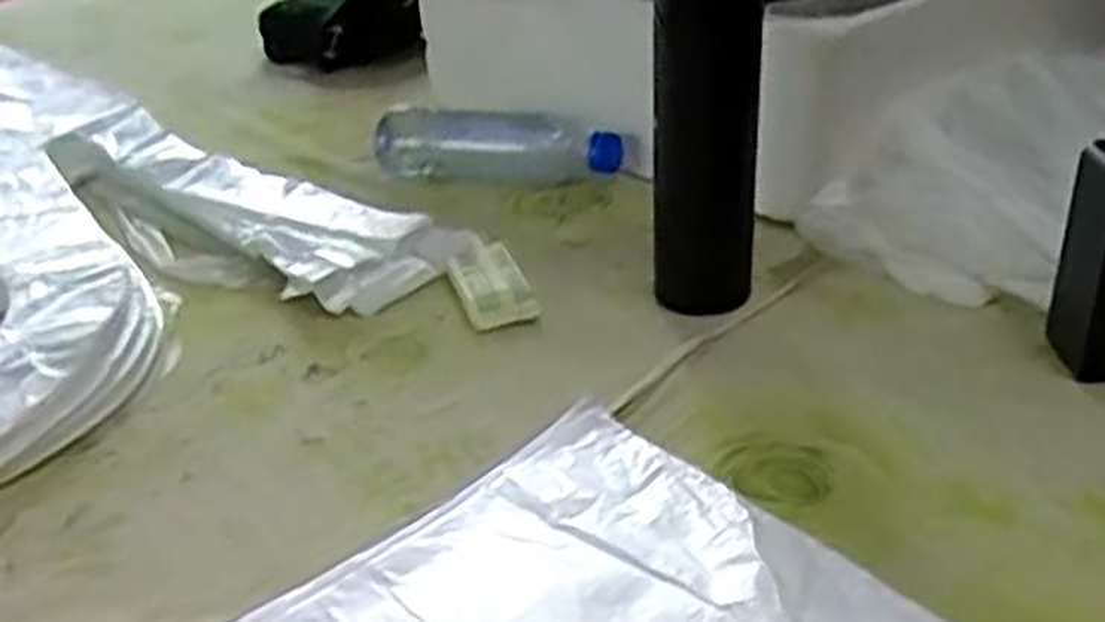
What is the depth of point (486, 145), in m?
0.944
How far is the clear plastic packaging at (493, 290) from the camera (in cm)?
77.8
